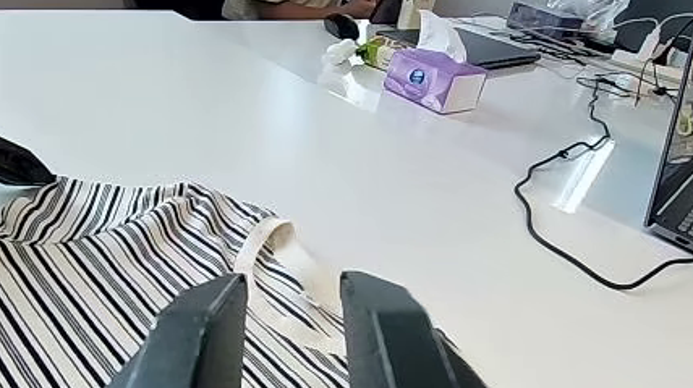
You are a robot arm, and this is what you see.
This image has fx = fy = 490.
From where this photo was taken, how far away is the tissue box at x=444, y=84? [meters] ~0.74 m.
